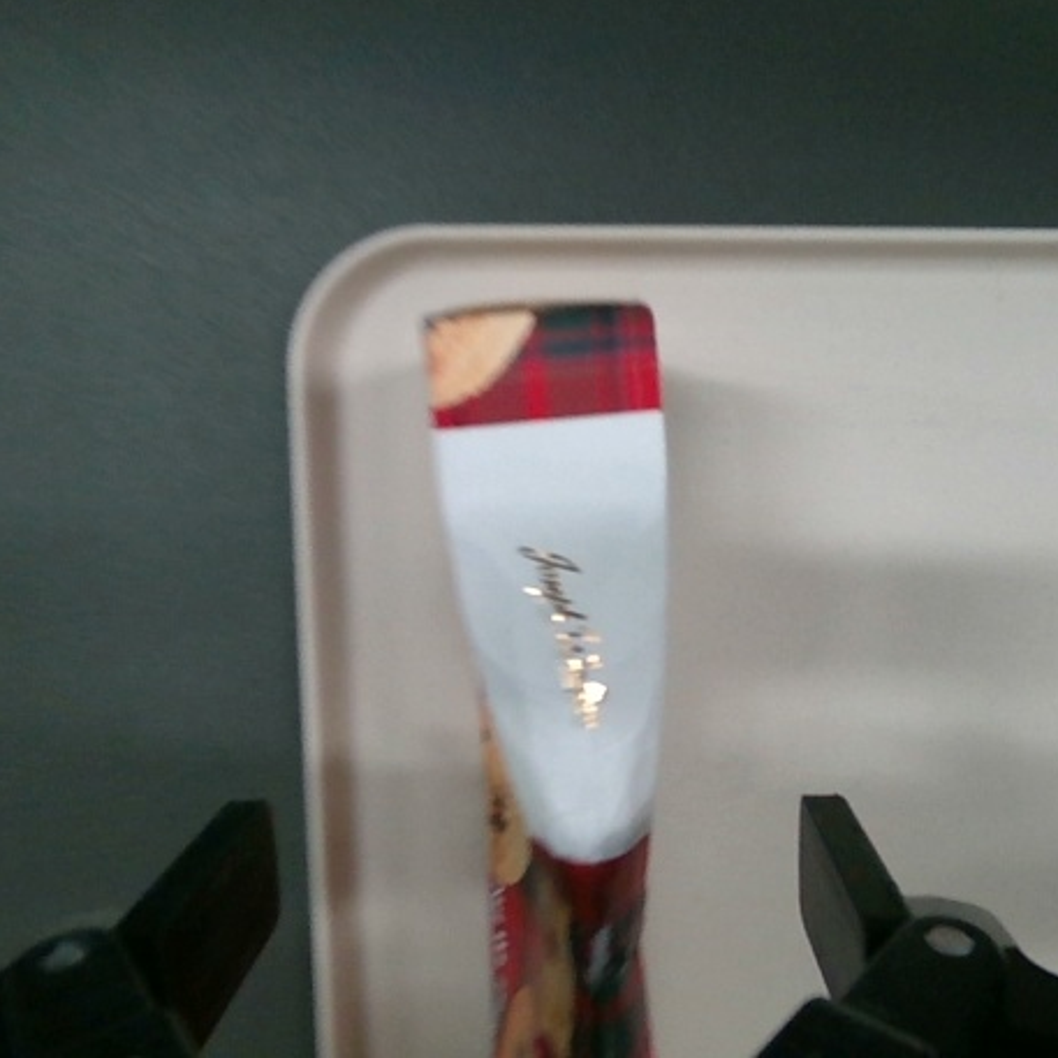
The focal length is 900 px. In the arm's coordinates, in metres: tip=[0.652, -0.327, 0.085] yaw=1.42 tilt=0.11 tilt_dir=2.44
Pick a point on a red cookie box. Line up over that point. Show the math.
Red cookie box: pixel (554, 644)
Spot straight below the gripper: (530, 801)
Offset right in the image ≈ 0.005 m
Offset up in the image ≈ 0.032 m
Image right, in the arm's axes = (cos(yaw), sin(yaw)) = (cos(1.42), sin(1.42)) = (0.150, 0.989)
Image up, in the arm's axes = (-sin(yaw), cos(yaw)) = (-0.989, 0.150)
Move = offset right × image right + offset up × image up = 0.005 × (0.150, 0.989) + 0.032 × (-0.989, 0.150) = (-0.031, 0.010) m
New position = tip + move = (0.652, -0.327) + (-0.031, 0.010) = (0.621, -0.317) m
Distance to move = √((-0.031)² + 0.010²) = 0.033 m
Lined up already (within 0.02 m)? 0.033 ≥ 0.02, so no
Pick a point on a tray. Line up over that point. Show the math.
Tray: pixel (1008, 454)
Spot straight below the gripper: (530, 801)
Offset right in the image ≈ 0.128 m
Offset up in the image ≈ 0.061 m
Image right, in the arm's axes = (cos(yaw), sin(yaw)) = (cos(1.42), sin(1.42)) = (0.150, 0.989)
Image up, in the arm's axes = (-sin(yaw), cos(yaw)) = (-0.989, 0.150)
Move = offset right × image right + offset up × image up = 0.128 × (0.150, 0.989) + 0.061 × (-0.989, 0.150) = (-0.041, 0.136) m
New position = tip + move = (0.652, -0.327) + (-0.041, 0.136) = (0.611, -0.191) m
Distance to move = √((-0.041)² + 0.136²) = 0.142 m
Lined up already (within 0.02 m)? 0.142 ≥ 0.02, so no
